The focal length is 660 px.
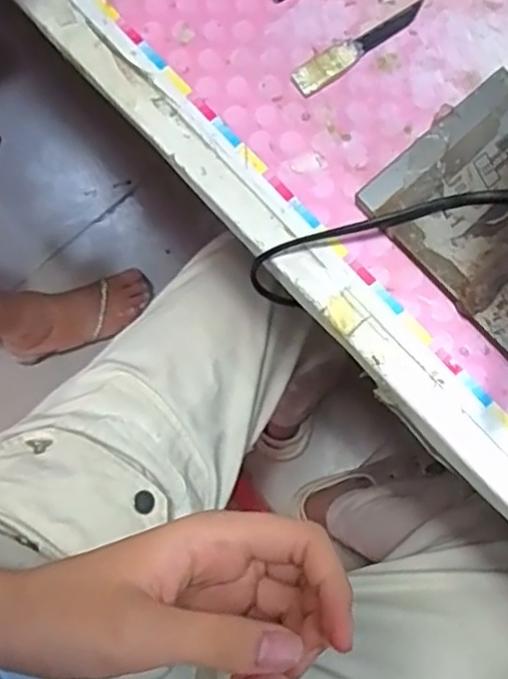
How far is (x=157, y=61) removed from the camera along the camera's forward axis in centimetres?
36.4

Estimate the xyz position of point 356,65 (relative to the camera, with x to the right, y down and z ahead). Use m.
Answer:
(0.055, -0.141, 0.341)

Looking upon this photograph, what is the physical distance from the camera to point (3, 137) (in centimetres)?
125.1

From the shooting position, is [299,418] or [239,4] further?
[299,418]

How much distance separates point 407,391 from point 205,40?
0.212 metres

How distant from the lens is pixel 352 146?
0.333 meters

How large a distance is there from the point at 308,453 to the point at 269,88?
2.425 ft

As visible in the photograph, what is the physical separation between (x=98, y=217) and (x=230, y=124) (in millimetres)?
887

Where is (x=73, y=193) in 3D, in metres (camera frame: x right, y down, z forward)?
(-0.293, -0.249, 1.217)

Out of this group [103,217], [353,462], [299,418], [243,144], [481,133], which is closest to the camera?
[481,133]

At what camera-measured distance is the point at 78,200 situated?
1.210 meters

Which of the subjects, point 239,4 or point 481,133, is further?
point 239,4

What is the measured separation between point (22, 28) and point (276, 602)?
1.195m

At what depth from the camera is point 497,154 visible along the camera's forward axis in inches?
12.14

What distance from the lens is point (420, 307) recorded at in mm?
309

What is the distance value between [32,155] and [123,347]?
796 millimetres

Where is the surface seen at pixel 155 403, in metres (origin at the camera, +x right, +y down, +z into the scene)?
(-0.072, 0.051, 0.546)

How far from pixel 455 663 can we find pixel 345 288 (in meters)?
0.329

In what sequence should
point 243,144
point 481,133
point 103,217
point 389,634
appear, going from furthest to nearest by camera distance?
point 103,217 > point 389,634 > point 243,144 > point 481,133

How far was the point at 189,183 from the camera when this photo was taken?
351mm

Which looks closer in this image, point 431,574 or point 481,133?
point 481,133

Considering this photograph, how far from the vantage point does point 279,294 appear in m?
0.346

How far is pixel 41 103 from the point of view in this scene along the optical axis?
126.1cm
